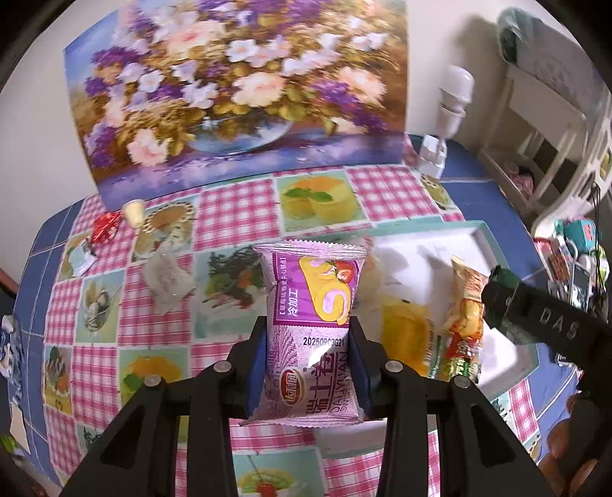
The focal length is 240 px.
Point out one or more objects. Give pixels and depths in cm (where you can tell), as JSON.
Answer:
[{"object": "checked tablecloth", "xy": [237, 213], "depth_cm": 32.6}, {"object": "clear wrapper", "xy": [166, 278]}, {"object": "purple snack packet", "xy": [312, 325], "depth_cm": 9.9}, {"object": "pale blue-green sachet", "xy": [82, 257]}, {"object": "red-wrapped sweet", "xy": [104, 226], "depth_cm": 28.5}, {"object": "flower painting", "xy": [237, 88], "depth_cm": 26.3}]

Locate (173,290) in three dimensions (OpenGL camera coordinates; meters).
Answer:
(-0.162, -0.034, -0.256)

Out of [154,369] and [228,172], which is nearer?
[154,369]

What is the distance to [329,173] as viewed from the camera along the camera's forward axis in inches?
14.45

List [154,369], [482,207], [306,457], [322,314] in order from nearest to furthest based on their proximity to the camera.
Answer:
1. [322,314]
2. [306,457]
3. [154,369]
4. [482,207]

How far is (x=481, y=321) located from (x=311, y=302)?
21.6cm

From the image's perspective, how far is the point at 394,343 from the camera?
0.629 ft

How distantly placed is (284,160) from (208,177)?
0.430 ft

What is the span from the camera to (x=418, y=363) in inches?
6.91

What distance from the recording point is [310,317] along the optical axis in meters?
0.101

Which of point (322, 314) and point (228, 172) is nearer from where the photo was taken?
point (322, 314)

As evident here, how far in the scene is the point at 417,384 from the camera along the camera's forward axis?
64 mm

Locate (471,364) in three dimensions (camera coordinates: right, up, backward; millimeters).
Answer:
(176, -109, -187)

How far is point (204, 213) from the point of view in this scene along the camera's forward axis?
331 millimetres

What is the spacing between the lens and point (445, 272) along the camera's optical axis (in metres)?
0.268

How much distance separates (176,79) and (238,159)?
7.00 inches

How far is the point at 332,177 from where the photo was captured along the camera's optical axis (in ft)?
1.188

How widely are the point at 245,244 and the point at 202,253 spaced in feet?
0.199
